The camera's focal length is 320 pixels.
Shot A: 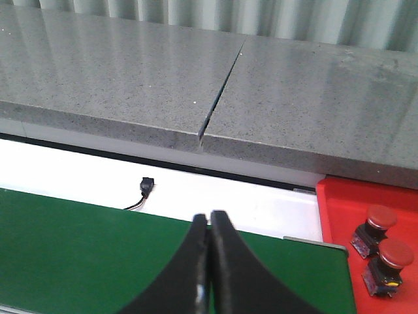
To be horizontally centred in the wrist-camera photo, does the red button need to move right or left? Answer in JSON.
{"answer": "left"}
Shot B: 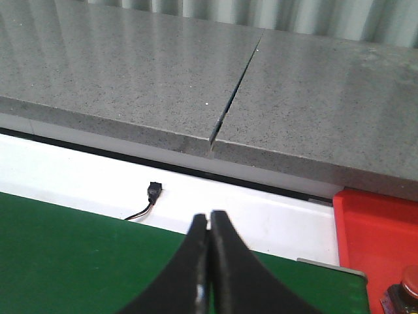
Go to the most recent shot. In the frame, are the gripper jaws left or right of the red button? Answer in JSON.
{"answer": "left"}
